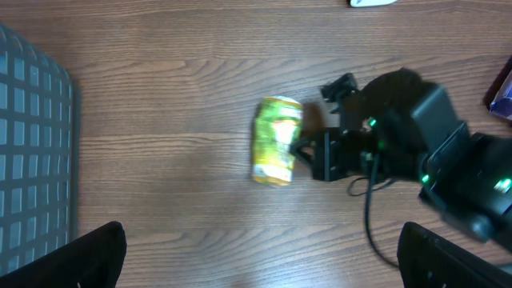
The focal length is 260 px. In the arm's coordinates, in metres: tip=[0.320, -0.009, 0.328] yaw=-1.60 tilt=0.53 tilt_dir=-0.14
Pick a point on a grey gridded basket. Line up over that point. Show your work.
Grey gridded basket: at (40, 97)
Spot straight below the gripper: (242, 179)
Error right in the image ≈ -0.261 m
Error up in the image ≈ 0.108 m
Image right, in the arm's axes = (cos(yaw), sin(yaw)) = (cos(-1.60), sin(-1.60)) = (-0.029, -1.000)
Image up, in the arm's axes = (-sin(yaw), cos(yaw)) = (1.000, -0.029)
Move = error right · image right + error up · image up = -0.261 · (-0.029, -1.000) + 0.108 · (1.000, -0.029) = (0.116, 0.258) m
Target = tip + move = (0.320, -0.009) + (0.116, 0.258) = (0.436, 0.249) m
Distance to move = √(0.116² + 0.258²) = 0.283 m
Already lined up (within 0.02 m)? 0.283 ≥ 0.02, so no
